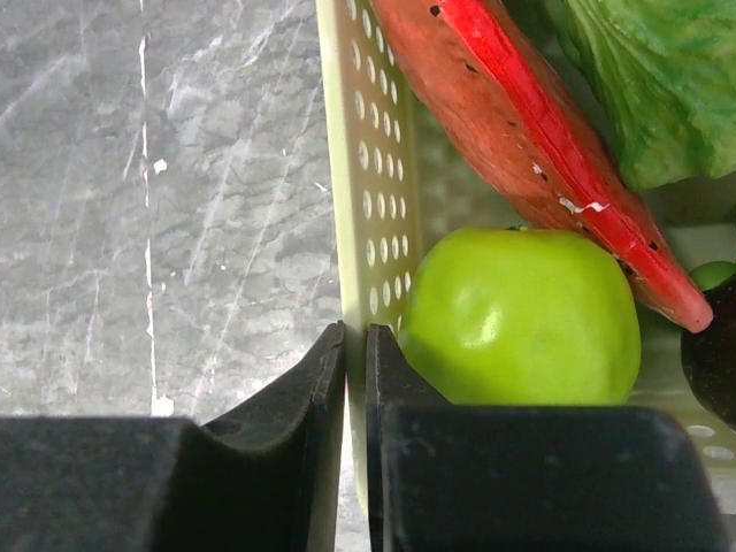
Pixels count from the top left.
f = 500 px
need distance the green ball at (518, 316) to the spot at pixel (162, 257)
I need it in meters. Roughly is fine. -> About 0.19 m.
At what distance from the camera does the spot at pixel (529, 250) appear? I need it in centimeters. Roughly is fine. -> Estimated at 14 cm.
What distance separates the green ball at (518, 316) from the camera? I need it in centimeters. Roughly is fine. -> 14 cm.
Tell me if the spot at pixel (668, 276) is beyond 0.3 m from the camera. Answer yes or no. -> no
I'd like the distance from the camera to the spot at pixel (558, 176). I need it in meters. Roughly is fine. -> I'd say 0.15 m.
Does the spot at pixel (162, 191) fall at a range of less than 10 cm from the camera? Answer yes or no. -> no
